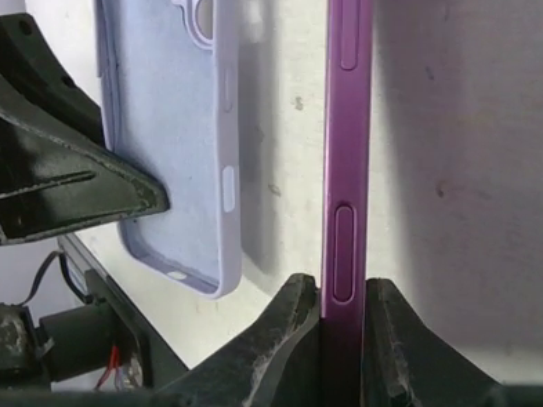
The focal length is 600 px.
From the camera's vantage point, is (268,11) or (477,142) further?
(268,11)

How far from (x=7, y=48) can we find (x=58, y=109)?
1.44 inches

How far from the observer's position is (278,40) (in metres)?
0.23

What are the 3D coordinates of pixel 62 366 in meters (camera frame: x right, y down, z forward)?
(-0.185, 0.147, 0.564)

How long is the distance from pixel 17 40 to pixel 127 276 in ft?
0.86

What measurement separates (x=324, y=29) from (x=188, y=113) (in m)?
0.09

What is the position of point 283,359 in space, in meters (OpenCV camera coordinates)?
(0.002, 0.023, 0.090)

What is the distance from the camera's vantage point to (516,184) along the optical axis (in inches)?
5.40

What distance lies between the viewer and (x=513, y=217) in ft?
0.46

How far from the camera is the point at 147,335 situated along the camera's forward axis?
1.682 ft

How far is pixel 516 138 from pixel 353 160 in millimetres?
53

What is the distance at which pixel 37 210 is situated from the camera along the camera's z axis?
29.9 centimetres

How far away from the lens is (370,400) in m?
0.10

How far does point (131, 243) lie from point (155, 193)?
3.8cm

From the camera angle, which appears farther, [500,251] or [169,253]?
[169,253]

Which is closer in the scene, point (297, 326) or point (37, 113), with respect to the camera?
point (297, 326)

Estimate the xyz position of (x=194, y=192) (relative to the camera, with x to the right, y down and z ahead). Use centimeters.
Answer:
(-3.3, -0.5, 27.1)

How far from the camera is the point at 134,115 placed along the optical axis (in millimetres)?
285

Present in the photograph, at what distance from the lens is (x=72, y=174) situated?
28.7cm

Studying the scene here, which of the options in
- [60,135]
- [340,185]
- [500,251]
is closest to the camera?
[340,185]

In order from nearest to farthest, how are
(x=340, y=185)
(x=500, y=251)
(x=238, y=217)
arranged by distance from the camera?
1. (x=340, y=185)
2. (x=500, y=251)
3. (x=238, y=217)

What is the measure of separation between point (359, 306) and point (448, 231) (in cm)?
6.4

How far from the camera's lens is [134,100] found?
28.2 cm
